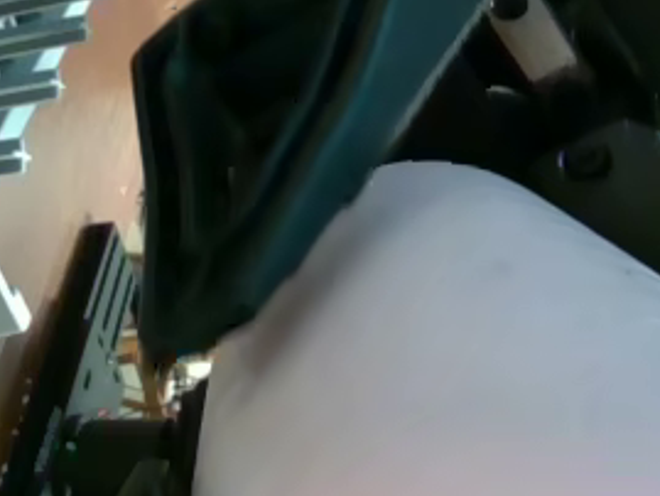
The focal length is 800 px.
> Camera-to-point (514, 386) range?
3 inches.
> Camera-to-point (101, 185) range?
24 inches.
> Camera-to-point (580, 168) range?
6 inches.
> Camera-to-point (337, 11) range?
4 inches.
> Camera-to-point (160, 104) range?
5 inches.
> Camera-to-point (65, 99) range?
22 inches.
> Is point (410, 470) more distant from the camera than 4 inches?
No.
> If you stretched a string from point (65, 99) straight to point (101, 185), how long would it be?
3 inches.
